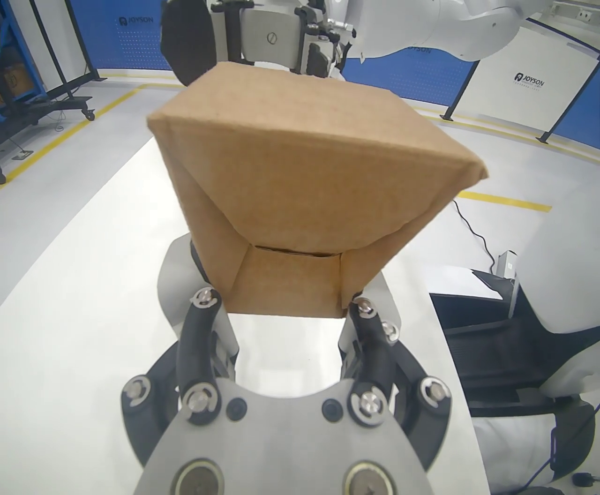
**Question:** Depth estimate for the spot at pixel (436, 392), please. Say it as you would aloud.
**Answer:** three inches

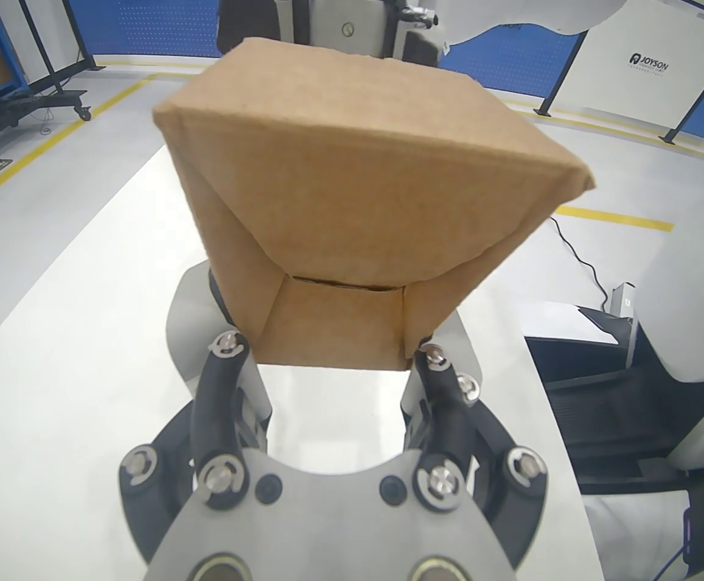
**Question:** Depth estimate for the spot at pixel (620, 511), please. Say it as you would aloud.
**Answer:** eighteen inches

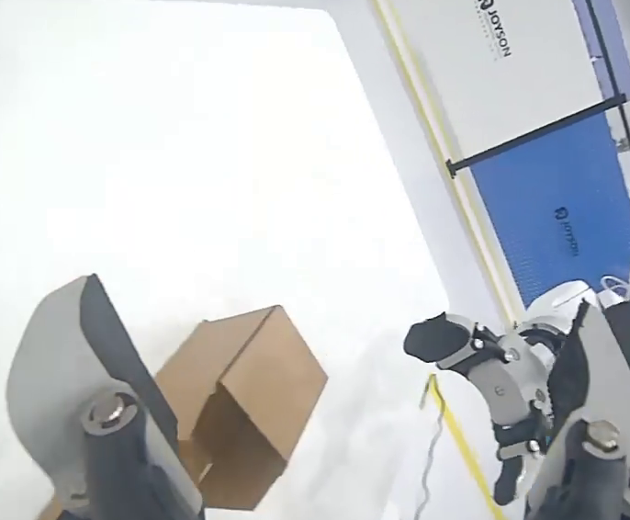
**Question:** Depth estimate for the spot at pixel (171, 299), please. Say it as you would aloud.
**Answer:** fourteen inches

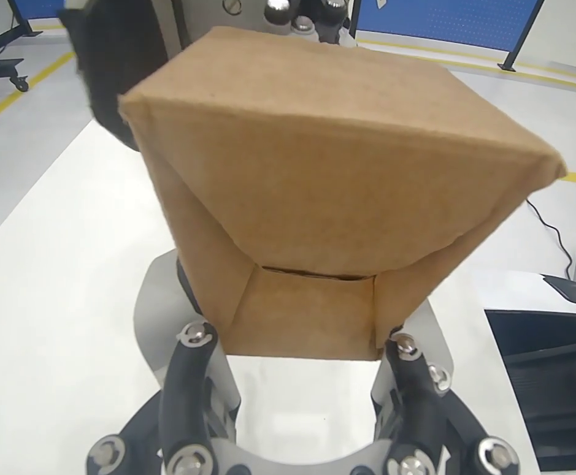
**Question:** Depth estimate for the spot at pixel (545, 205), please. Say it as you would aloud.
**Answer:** fifty-seven inches

